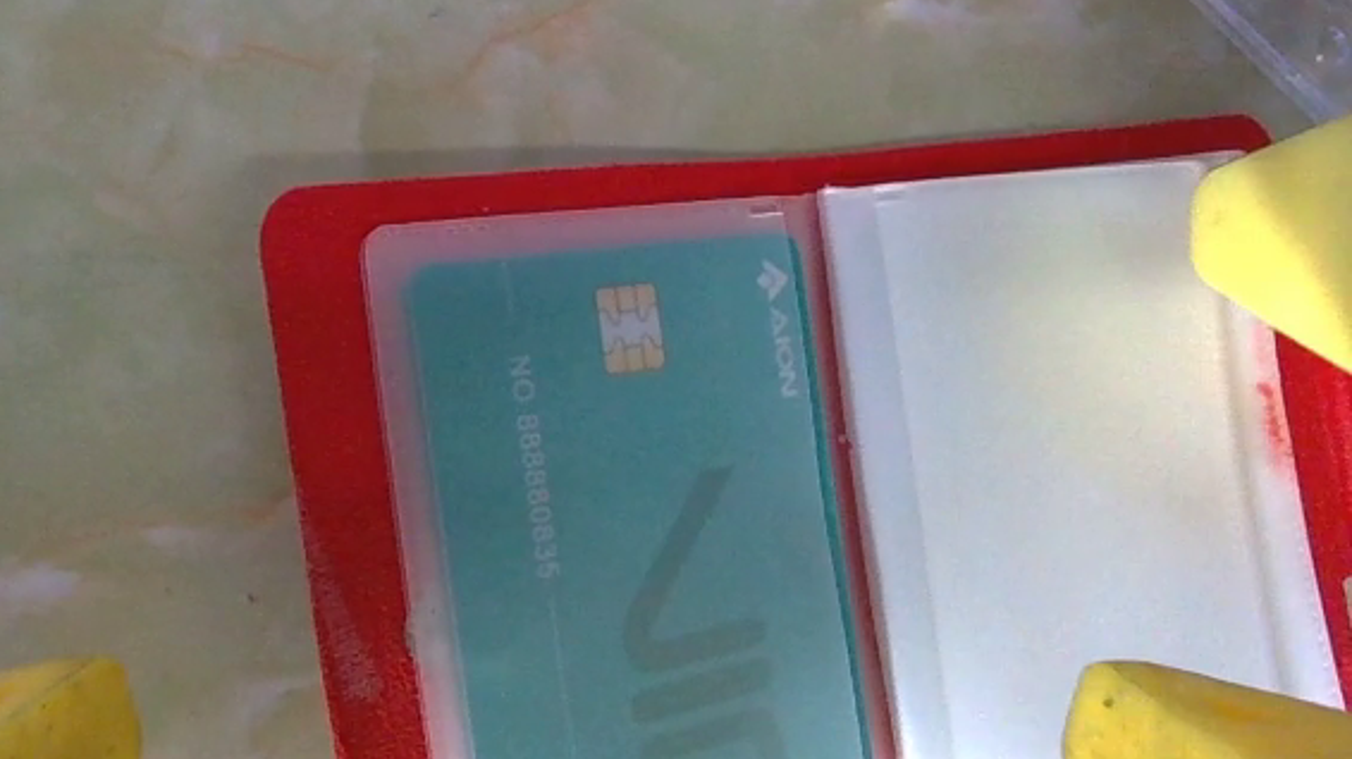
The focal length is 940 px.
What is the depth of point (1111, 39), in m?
0.154
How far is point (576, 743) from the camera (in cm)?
11.5
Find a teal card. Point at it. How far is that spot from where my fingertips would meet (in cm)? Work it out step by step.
Where the fingertips would meet: at (598, 650), depth ~ 9.5 cm
Teal card: at (627, 418), depth ~ 12.0 cm
Forward = object depth - fingertip depth = 12.0 - 9.5 = 2.5 cm
Right of the fingertips ~ 0.4 cm
Down from the fingertips ~ -2.2 cm
Distance = sqrt(forward**2 + right**2 + down**2) = sqrt(2.5**2 + 0.4**2 + (-2.2)**2) = 3.4 cm
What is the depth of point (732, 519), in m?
0.123
